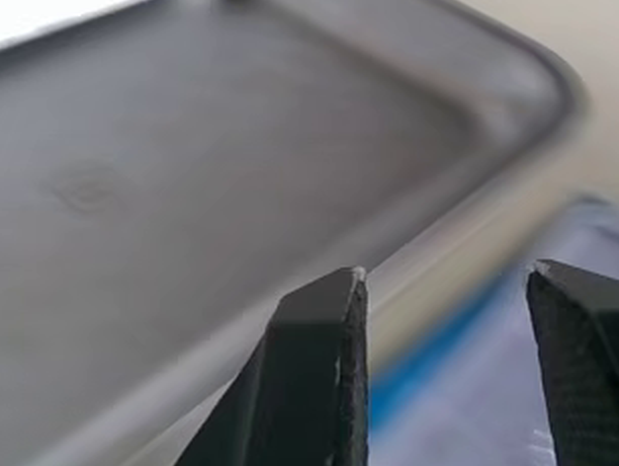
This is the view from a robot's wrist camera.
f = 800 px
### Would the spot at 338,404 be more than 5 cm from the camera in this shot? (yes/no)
Yes.

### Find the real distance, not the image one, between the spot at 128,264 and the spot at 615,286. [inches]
6.6

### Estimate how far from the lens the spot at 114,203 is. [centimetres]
25.1

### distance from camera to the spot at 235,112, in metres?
0.290

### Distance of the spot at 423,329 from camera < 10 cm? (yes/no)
No.

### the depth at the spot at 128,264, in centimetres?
23.2

